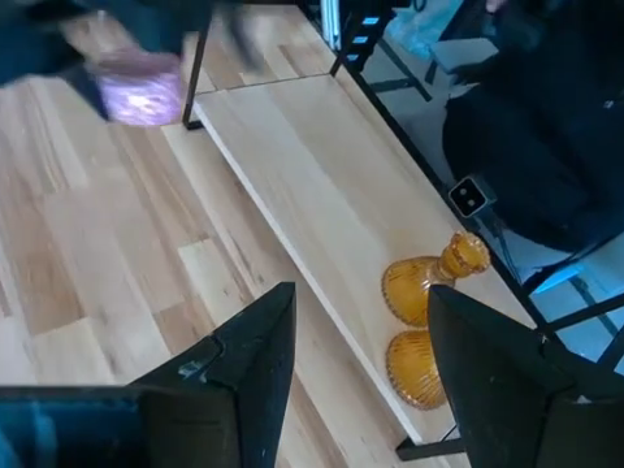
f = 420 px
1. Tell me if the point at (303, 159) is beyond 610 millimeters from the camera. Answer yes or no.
no
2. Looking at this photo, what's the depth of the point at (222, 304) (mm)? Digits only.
388
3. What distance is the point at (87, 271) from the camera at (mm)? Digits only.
360
